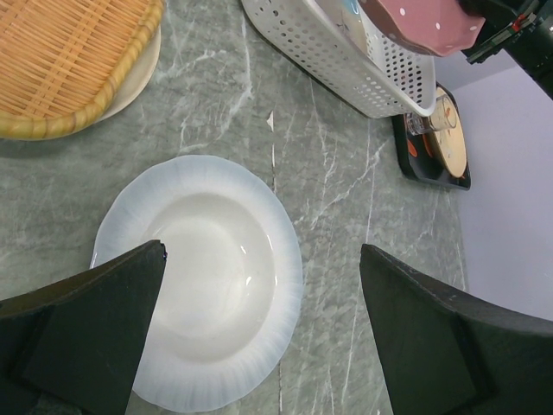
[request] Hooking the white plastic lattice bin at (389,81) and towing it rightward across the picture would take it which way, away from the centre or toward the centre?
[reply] away from the centre
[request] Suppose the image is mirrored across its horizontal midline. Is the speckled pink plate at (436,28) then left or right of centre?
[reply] right
